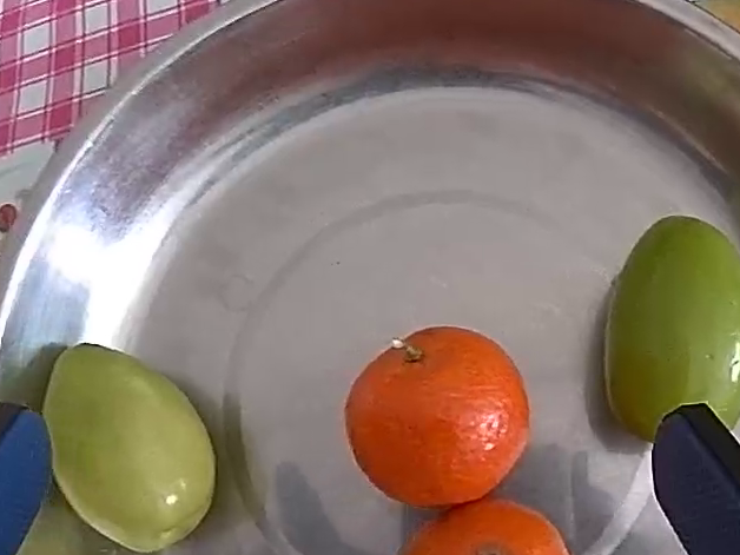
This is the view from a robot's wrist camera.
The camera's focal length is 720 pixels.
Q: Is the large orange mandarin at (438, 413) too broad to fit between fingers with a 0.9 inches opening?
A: Yep
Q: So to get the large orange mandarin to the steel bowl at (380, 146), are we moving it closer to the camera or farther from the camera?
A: Farther
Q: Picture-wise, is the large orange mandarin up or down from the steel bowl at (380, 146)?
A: Down
